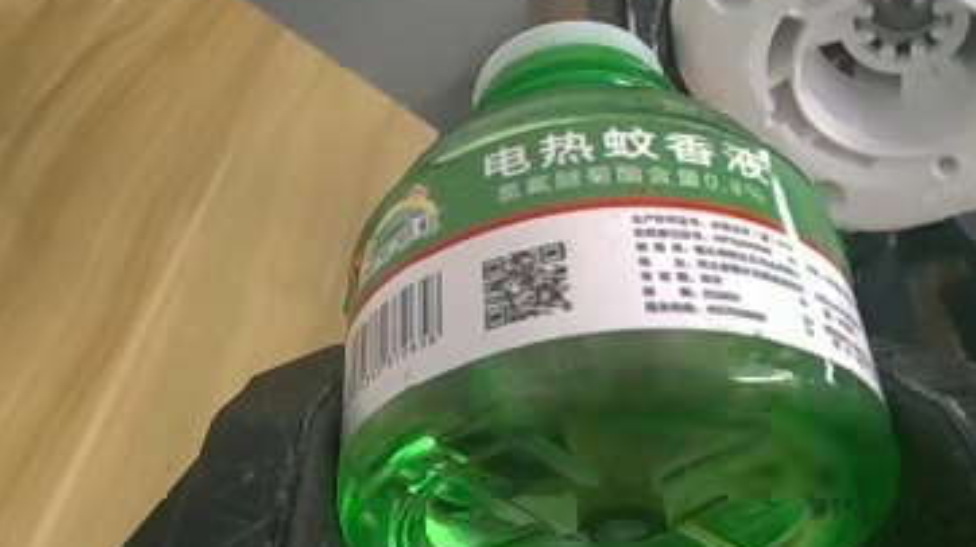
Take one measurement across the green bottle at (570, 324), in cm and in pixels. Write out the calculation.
Actual size ≈ 3.8 cm
Opposite edges: (351, 324), (858, 324)
Size in the image = 858 - 351 = 507 px
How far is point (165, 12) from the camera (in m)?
0.525
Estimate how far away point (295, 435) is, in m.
0.075
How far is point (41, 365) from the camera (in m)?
0.369
